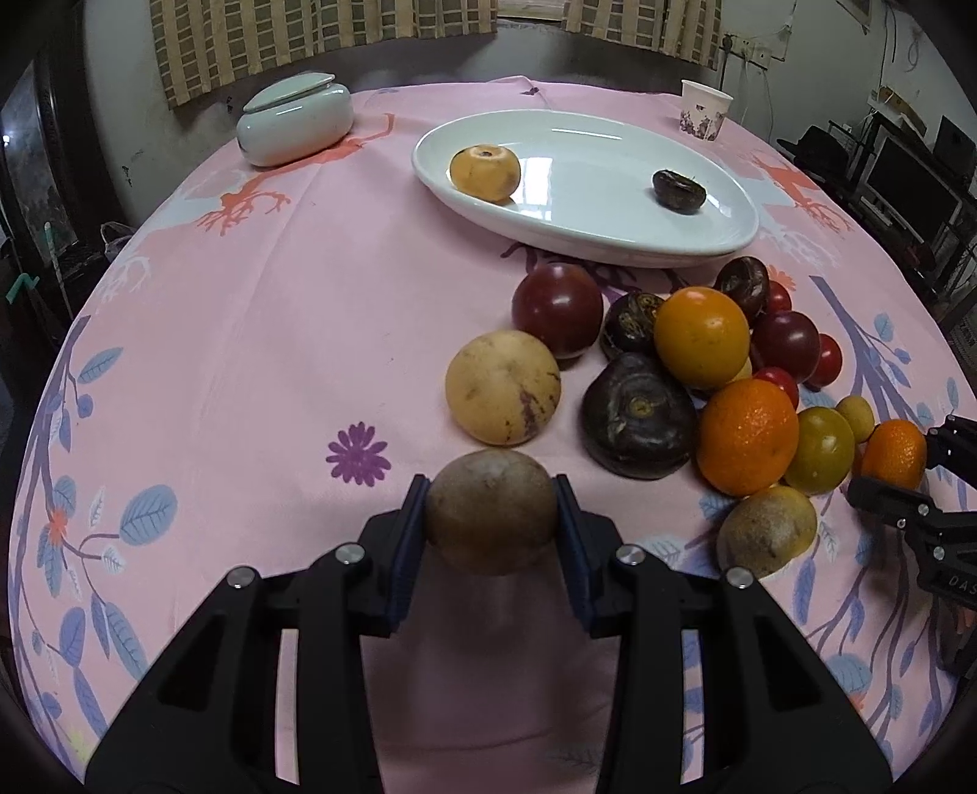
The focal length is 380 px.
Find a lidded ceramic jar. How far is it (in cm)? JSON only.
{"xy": [297, 119], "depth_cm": 27.1}
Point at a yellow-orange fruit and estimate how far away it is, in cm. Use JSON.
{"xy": [484, 173], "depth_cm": 20.5}
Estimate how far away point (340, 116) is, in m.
0.306
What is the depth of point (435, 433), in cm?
14.3
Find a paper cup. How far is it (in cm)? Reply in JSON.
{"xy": [704, 110], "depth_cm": 31.9}
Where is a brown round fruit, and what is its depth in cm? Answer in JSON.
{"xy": [490, 510], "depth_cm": 9.6}
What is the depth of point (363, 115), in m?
0.360
